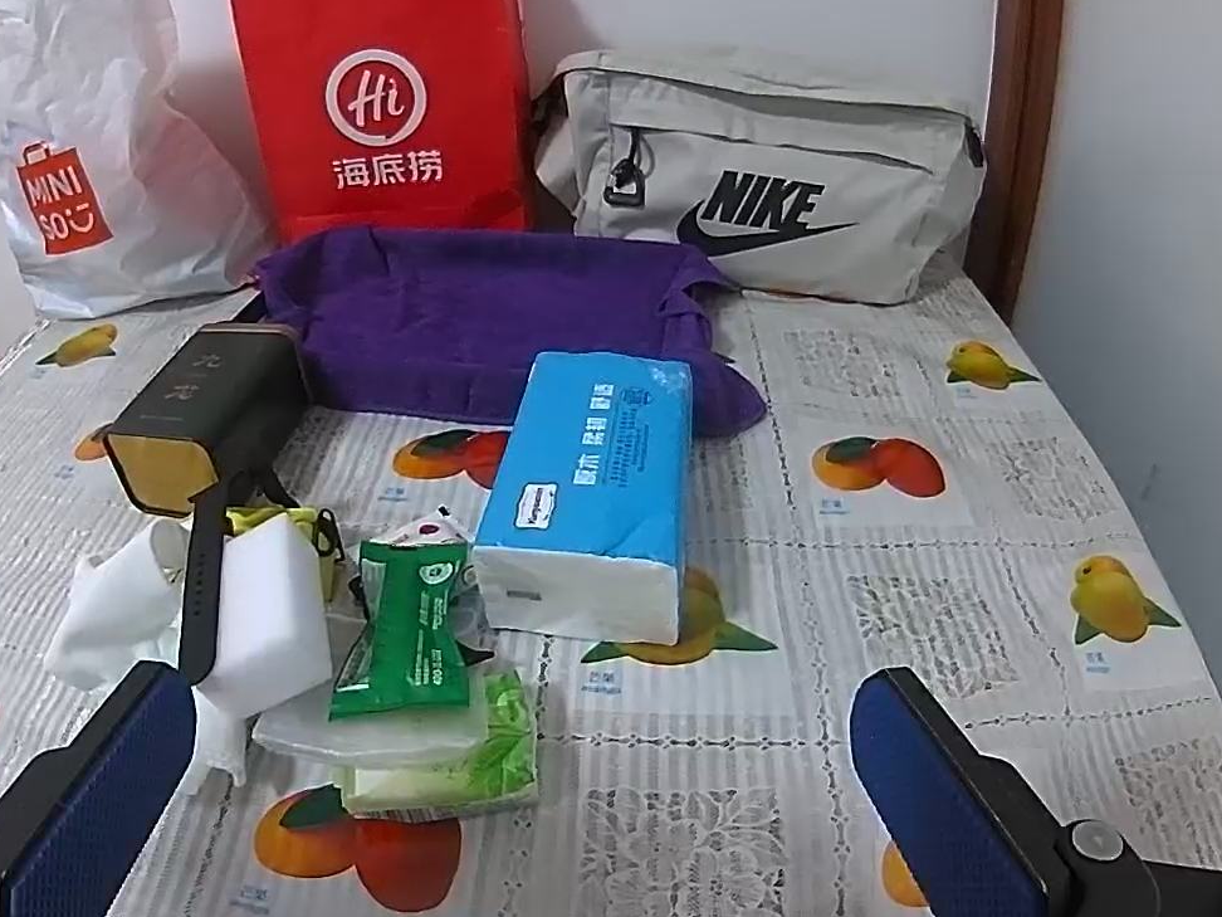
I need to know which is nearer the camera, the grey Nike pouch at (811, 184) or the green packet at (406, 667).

green packet

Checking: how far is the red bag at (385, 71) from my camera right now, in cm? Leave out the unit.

57.1

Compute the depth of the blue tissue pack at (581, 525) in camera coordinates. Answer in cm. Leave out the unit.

32.5

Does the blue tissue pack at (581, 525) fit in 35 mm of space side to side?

no

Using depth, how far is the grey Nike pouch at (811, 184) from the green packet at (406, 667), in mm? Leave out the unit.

469

